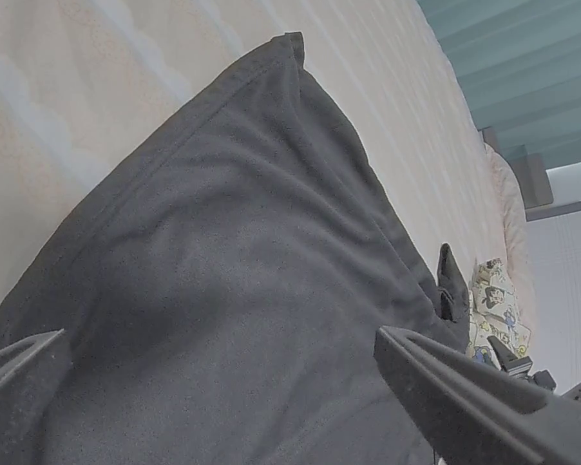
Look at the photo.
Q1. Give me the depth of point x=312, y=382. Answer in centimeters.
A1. 23.8 cm

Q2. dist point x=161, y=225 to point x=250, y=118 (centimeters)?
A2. 9.6 cm

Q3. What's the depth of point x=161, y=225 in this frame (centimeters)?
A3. 15.3 cm

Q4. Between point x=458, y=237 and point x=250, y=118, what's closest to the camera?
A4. point x=250, y=118

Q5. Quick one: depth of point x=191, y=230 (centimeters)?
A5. 16.7 cm

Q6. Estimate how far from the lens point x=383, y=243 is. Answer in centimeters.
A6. 32.3 cm

